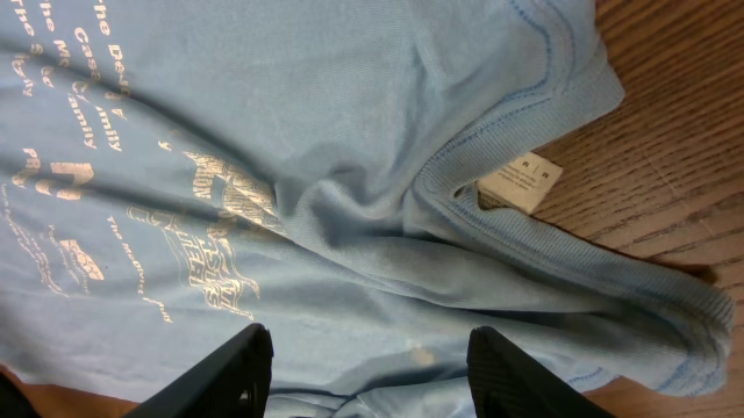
From the camera's view, which way, left or right, would the gripper need to slide to meet the small white tag at (517,185)?
(1) left (2) right
Answer: 2
Would packing the small white tag at (517,185) away shrink the tally of items left of the gripper in the camera's view?
(1) no (2) yes
Answer: 1
